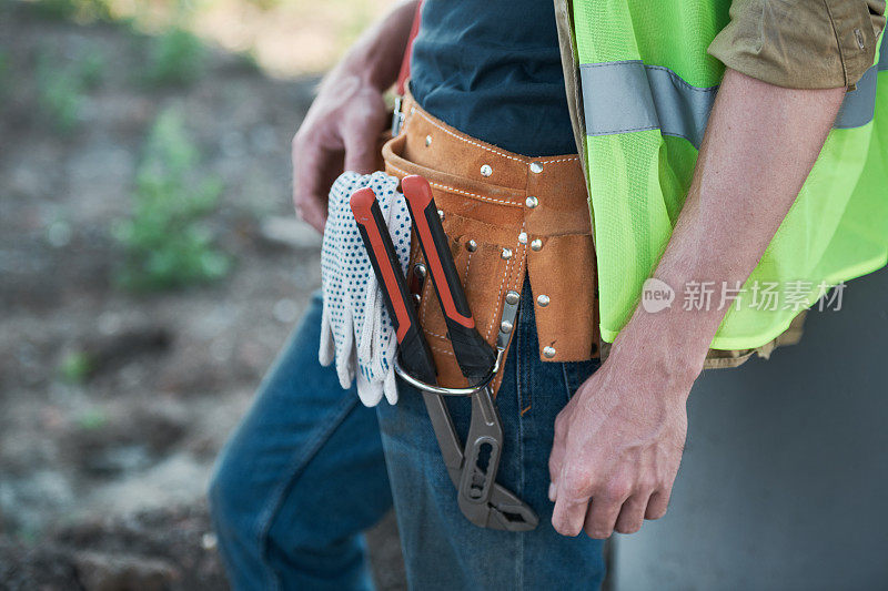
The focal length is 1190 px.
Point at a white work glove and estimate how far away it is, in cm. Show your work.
Location: (360, 289)
Opposite edges: (360, 174), (362, 400)
Size in pixels = √((362 - 360)² + (400 - 174)²) = 226 px
Actual size ≈ 15.8 cm
Depth = focal length · actual size / size in pixels = 1190 · 15.8 / 226 = 83.2 cm
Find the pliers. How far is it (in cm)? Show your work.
Location: (467, 355)
Opposite edges: (404, 179), (504, 528)
Size in pixels = √((504 - 404)² + (528 - 179)²) = 363 px
Actual size ≈ 24.9 cm
Depth = focal length · actual size / size in pixels = 1190 · 24.9 / 363 = 81.6 cm
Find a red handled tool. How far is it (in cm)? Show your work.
Location: (423, 377)
Opposite edges: (353, 194), (510, 530)
Size in pixels = √((510 - 353)² + (530 - 194)²) = 371 px
Actual size ≈ 25.6 cm
Depth = focal length · actual size / size in pixels = 1190 · 25.6 / 371 = 82.1 cm
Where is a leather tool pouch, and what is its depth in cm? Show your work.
Location: (470, 256)
Opposite edges: (403, 134), (494, 389)
Size in pixels = √((494 - 403)² + (389 - 134)²) = 271 px
Actual size ≈ 18.4 cm
Depth = focal length · actual size / size in pixels = 1190 · 18.4 / 271 = 80.8 cm
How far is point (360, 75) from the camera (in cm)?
102.5
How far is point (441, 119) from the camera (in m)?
0.833
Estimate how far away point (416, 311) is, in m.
0.831
